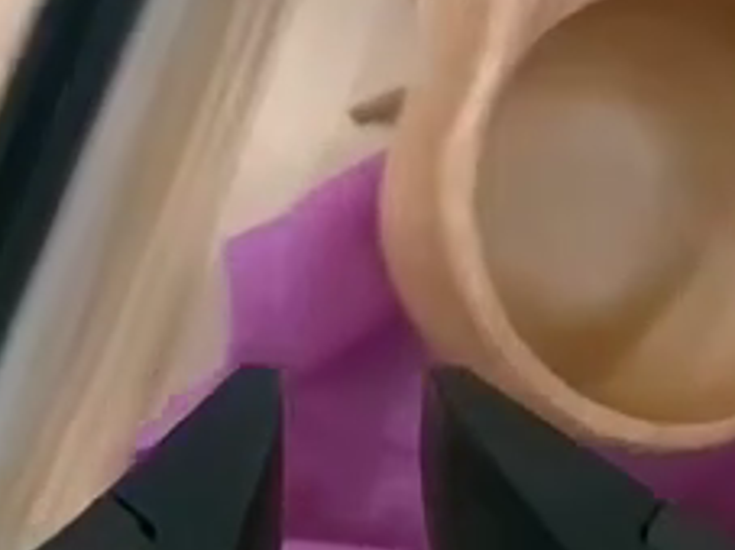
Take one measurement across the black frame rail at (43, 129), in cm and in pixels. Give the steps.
Real size ~ 2.0 cm
Edges: (1, 112), (82, 145)
Size in the image = sqrt((82 - 1)**2 + (145 - 112)**2) = 87 px
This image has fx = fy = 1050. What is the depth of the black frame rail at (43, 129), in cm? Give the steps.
Distance = focal length * real size / size in the image = 1050 * 2.0 / 87 = 24.1 cm
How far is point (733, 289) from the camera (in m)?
0.22
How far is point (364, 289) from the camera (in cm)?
22.8
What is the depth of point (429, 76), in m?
0.20
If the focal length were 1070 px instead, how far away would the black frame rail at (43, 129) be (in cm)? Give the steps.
Distance = focal length * real size / size in the image = 1070 * 2.0 / 87 = 24.6 cm
